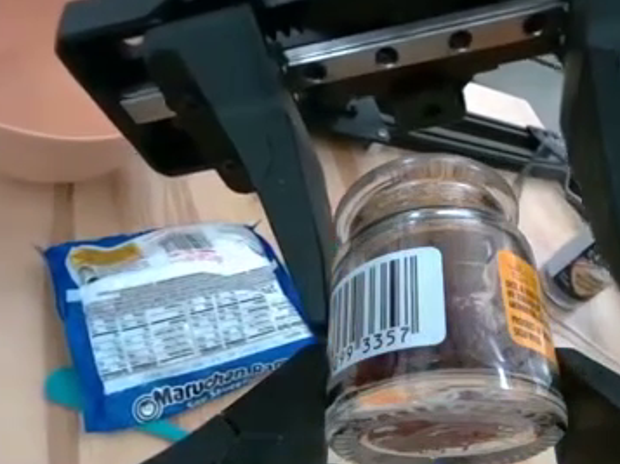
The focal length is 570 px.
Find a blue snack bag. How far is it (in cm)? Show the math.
Position in the image: (176, 298)
Endpoints: (163, 230), (204, 402)
Span in pixels = sqrt((204 - 163)**2 + (402 - 230)**2) = 177 px
Real span ~ 10.8 cm
Distance from the camera = focal length * real span / span in pixels = 570 * 10.8 / 177 = 34.8 cm
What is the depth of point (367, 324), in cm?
8.5
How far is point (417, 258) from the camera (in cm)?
8.7
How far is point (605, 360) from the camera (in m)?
0.567
